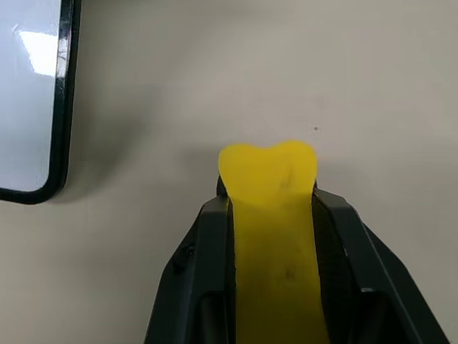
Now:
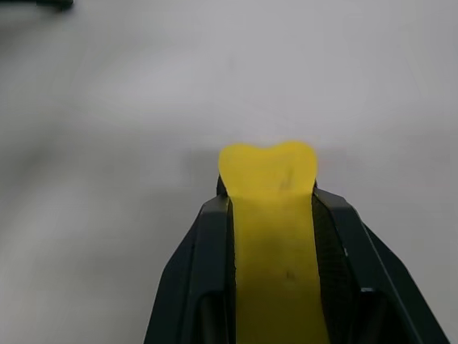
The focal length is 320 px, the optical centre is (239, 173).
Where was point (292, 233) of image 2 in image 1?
moved
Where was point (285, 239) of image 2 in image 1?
moved
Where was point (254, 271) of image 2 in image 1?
moved
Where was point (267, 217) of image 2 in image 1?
moved
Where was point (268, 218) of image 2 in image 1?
moved
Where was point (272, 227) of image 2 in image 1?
moved
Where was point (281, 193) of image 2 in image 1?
moved
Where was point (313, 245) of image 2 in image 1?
on the gripper
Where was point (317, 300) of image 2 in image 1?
on the gripper
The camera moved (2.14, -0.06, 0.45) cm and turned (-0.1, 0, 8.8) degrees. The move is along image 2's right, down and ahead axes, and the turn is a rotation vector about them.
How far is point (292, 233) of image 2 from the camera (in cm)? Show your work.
Same point in image 1: it moved, so can't triangulate
Depth by eye ≈ 8.8 cm
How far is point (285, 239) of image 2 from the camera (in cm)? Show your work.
Same point in image 1: it moved, so can't triangulate
Depth by eye ≈ 8.8 cm
